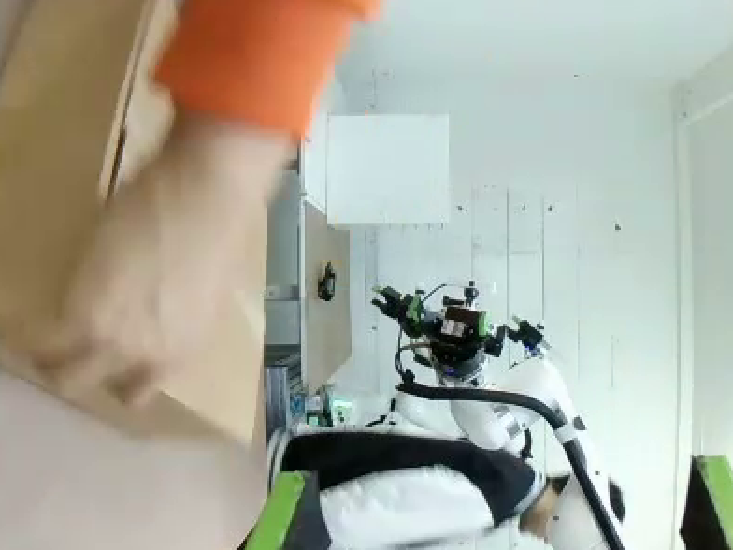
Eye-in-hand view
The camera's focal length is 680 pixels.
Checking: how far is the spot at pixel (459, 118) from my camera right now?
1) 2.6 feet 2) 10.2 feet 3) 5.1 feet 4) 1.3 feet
2)
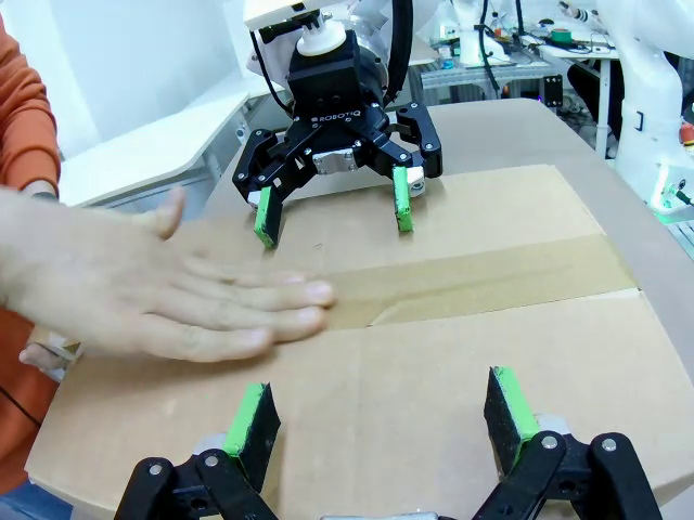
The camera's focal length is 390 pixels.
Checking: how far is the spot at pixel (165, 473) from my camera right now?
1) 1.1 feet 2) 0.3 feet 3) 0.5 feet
2)
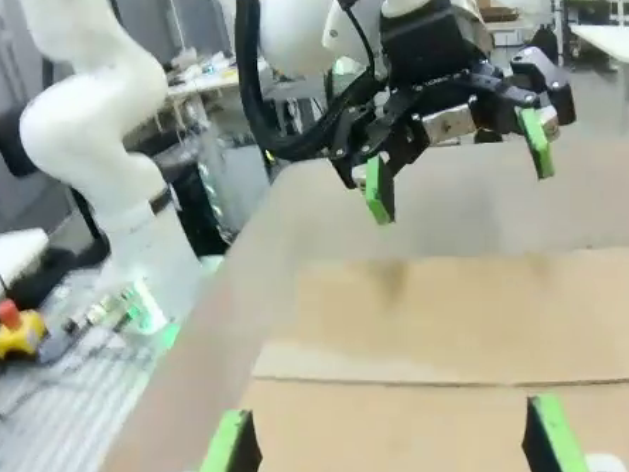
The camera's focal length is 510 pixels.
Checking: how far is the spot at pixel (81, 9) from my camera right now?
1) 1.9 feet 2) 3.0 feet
1)
